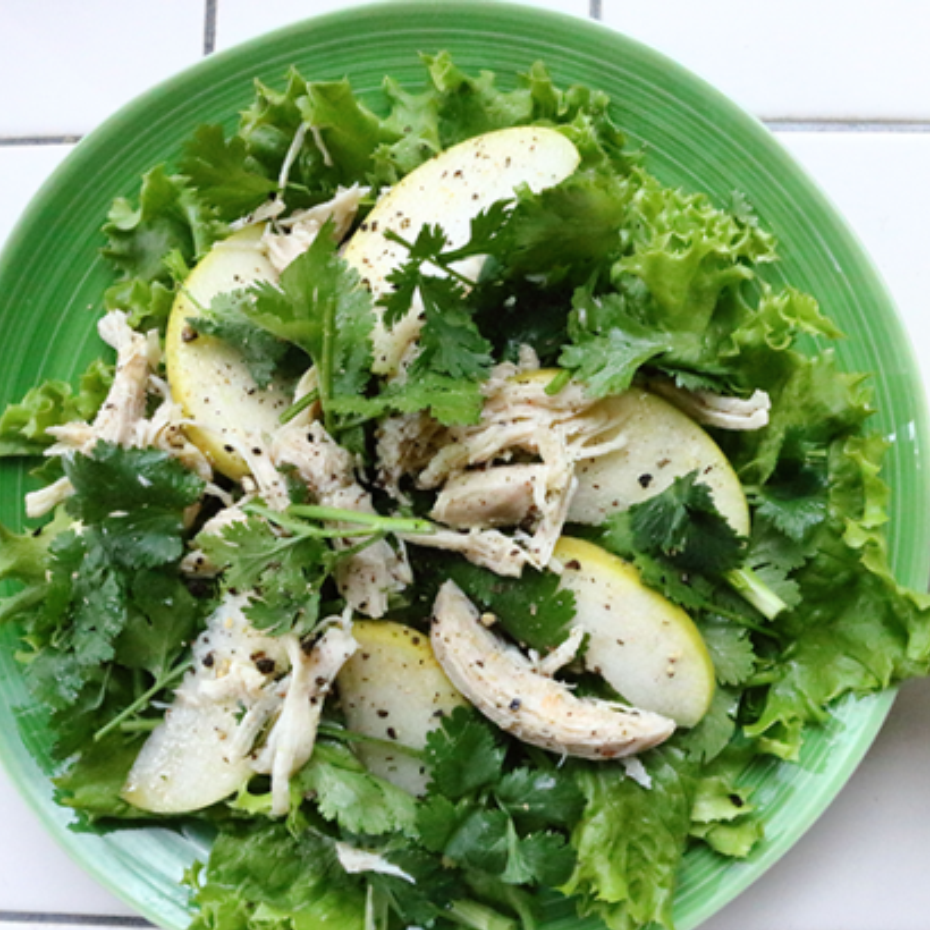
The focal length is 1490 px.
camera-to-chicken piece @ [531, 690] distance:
337 millimetres
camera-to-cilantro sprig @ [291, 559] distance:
325 millimetres
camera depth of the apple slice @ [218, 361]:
346 millimetres
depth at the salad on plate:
344 millimetres
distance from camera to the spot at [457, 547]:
341 millimetres
